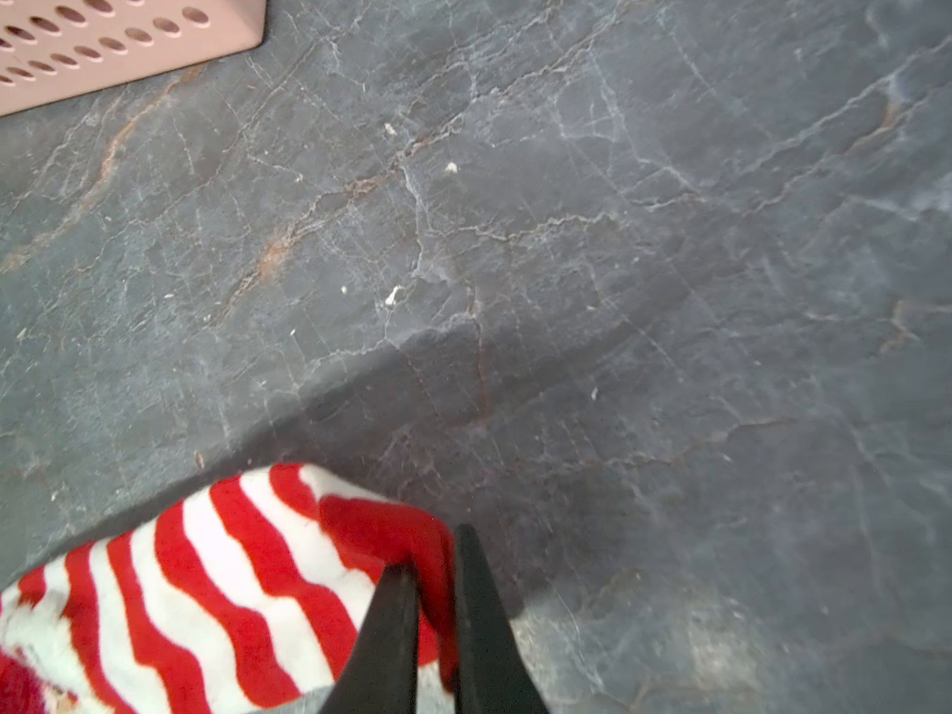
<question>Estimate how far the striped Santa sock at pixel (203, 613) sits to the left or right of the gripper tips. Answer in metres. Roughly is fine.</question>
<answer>0.08 m left</answer>
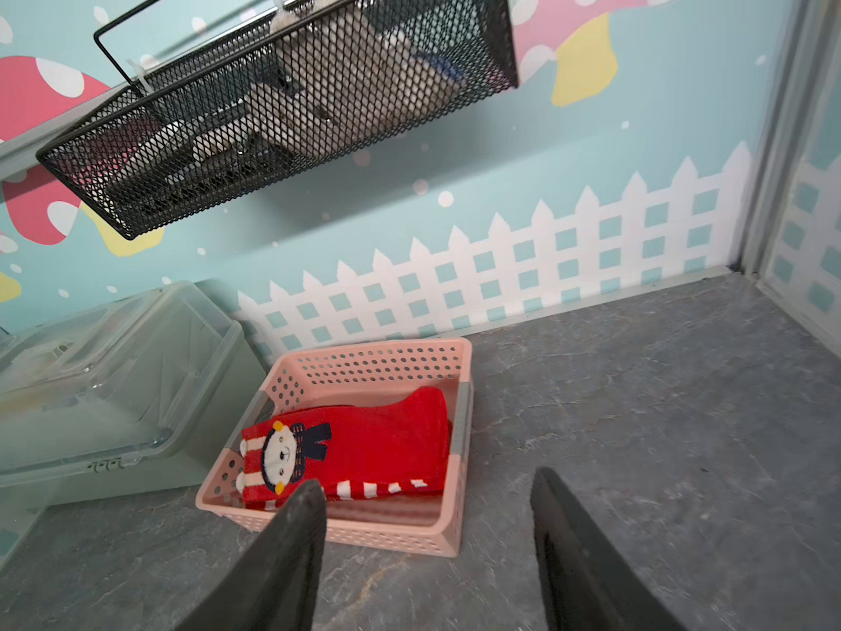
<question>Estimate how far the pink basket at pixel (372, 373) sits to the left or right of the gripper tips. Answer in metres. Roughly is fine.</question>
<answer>0.08 m left</answer>
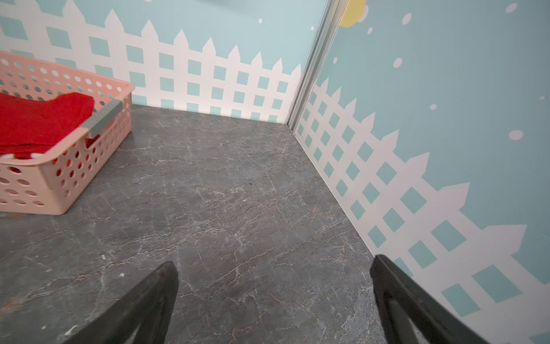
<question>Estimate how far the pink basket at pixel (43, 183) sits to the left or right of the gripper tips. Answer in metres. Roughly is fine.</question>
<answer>0.23 m left</answer>
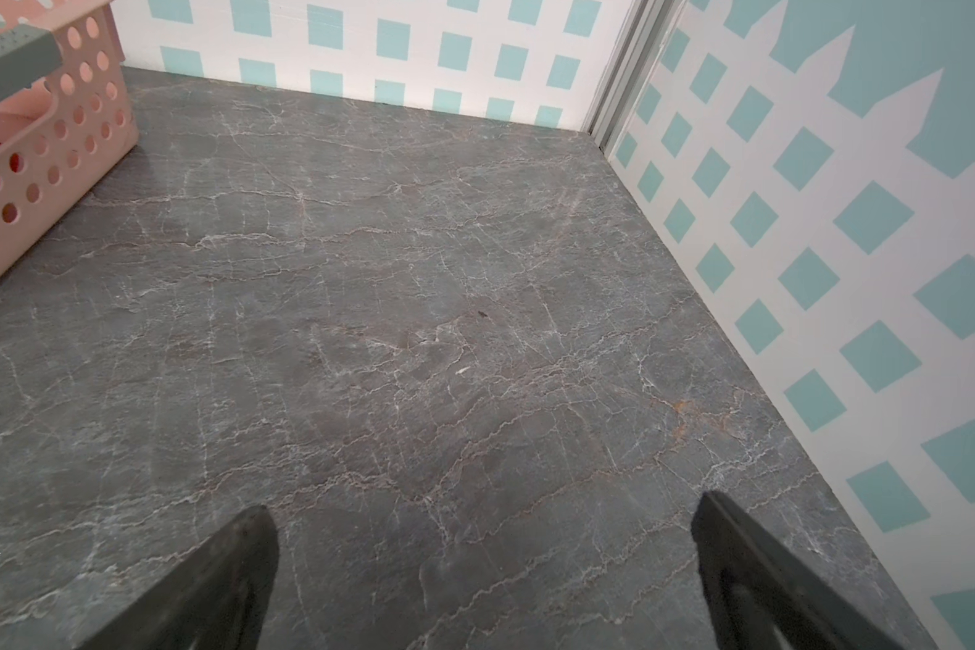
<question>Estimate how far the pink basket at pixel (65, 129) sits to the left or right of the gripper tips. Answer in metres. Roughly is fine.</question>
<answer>0.21 m left</answer>
